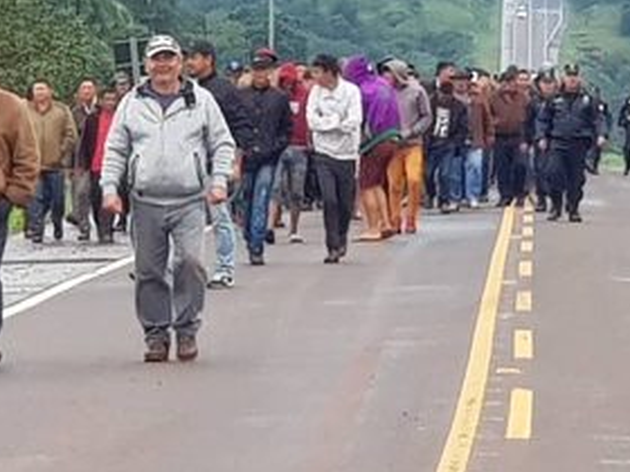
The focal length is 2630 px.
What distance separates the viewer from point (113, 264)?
23927mm

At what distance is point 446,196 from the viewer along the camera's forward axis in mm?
32853

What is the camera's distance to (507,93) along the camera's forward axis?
33149 mm

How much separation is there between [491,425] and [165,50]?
12.3ft

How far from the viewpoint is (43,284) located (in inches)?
847

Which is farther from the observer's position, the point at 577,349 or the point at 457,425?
the point at 577,349

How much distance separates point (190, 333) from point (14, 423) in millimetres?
2690

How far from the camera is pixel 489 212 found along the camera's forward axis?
107 feet

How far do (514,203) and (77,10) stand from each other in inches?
1494

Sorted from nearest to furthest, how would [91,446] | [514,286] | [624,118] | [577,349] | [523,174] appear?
[91,446], [577,349], [514,286], [523,174], [624,118]

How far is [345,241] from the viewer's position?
22988 mm

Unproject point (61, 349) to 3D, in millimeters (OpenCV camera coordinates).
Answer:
(-1557, 699, 16156)

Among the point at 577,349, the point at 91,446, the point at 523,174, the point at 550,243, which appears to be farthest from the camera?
the point at 523,174

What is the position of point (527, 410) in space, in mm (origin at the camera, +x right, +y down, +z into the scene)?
(1048, 860, 13004)

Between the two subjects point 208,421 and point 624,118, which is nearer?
point 208,421

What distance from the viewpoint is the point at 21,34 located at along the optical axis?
39.0 m

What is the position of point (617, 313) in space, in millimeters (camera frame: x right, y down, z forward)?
(2091, 537, 18260)

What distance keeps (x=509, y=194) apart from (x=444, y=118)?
223 centimetres

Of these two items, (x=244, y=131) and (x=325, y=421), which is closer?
(x=325, y=421)

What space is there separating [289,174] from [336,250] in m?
3.26

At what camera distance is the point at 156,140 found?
50.3 feet

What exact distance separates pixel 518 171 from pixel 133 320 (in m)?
16.2

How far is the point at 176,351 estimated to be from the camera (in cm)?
1543
